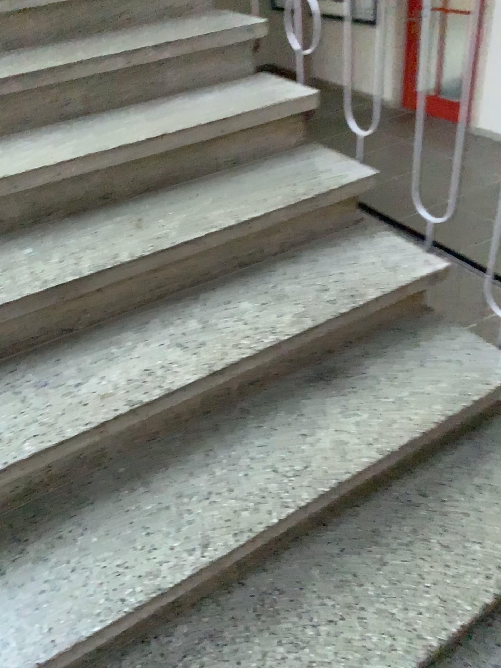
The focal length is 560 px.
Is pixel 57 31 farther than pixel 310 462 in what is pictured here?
Yes

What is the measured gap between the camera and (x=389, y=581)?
1.14 metres

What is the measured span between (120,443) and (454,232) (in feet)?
12.3

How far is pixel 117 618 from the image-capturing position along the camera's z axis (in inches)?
38.7

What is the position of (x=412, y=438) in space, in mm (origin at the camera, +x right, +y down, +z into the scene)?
(364, 249, 1241)

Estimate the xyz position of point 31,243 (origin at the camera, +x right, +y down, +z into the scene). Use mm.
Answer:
(-573, -221, 1460)

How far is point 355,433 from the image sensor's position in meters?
1.26

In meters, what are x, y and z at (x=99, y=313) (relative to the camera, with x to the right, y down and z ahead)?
(-0.38, -0.03, 1.39)

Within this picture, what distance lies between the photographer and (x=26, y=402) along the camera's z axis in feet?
3.98

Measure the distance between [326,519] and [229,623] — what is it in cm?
30

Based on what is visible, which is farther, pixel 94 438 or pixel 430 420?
pixel 430 420

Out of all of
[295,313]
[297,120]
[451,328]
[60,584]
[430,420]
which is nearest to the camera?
[60,584]

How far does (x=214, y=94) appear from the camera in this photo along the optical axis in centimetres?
179

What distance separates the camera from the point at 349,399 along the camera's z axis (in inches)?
52.9

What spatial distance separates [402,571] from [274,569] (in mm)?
266

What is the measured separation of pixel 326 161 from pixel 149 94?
1.99ft

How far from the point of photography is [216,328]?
135 cm

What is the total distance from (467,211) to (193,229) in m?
3.72

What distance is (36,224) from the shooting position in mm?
1511

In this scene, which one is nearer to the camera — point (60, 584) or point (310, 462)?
point (60, 584)

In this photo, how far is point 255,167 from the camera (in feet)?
5.61

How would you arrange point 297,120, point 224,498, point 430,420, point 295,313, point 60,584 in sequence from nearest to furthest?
point 60,584, point 224,498, point 430,420, point 295,313, point 297,120

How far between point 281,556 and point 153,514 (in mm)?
297
